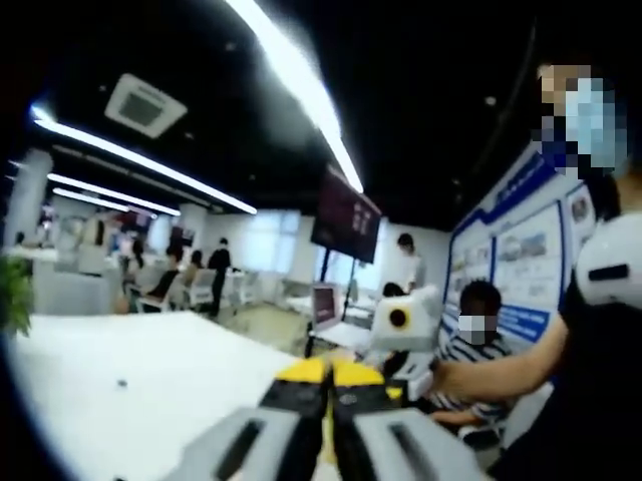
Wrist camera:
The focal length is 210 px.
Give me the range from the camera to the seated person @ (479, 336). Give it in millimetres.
699
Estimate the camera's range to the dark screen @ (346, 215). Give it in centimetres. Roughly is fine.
97
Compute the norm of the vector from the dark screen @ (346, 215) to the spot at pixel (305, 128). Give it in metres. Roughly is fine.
2.13
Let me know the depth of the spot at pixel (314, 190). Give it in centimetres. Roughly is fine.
439
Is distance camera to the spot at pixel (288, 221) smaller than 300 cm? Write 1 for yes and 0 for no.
0
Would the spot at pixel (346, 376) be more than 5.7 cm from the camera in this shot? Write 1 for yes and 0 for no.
1
